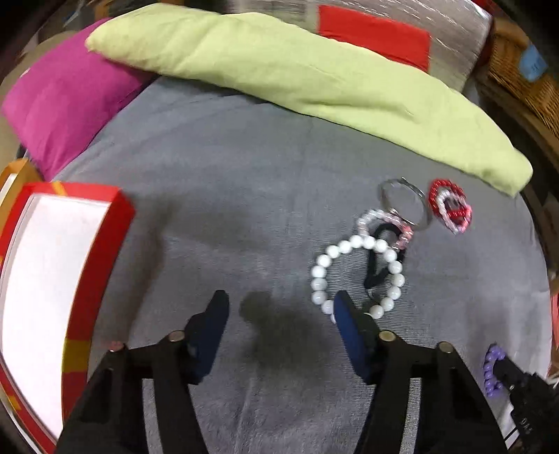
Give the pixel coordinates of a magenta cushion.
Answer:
(66,101)

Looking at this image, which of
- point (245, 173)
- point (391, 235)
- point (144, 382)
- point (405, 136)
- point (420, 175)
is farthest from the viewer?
point (405, 136)

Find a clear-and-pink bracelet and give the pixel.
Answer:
[384,219]

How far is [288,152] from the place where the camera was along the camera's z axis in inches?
7.87

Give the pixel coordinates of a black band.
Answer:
(376, 275)

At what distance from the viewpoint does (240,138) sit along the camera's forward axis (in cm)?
20.6

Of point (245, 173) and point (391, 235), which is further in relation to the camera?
point (245, 173)

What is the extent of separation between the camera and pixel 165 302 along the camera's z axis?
0.395ft

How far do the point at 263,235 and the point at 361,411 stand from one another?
5.52 inches

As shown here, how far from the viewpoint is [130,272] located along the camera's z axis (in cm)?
12.6

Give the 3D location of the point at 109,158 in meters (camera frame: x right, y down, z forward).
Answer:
(-0.200, -0.096, 0.181)

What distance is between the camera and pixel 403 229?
0.154 metres

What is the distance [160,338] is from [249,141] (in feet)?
0.634

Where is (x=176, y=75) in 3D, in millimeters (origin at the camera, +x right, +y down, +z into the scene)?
(-142, -228, 207)

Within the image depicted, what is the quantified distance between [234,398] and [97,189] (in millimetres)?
178

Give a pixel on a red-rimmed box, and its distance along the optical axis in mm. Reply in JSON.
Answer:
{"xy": [101, 258], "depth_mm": 110}

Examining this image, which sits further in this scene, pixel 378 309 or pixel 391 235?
pixel 391 235

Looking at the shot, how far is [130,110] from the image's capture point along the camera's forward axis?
223mm

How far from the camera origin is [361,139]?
233 mm

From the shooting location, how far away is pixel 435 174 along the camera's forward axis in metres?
0.221

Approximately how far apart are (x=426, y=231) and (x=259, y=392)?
0.627ft
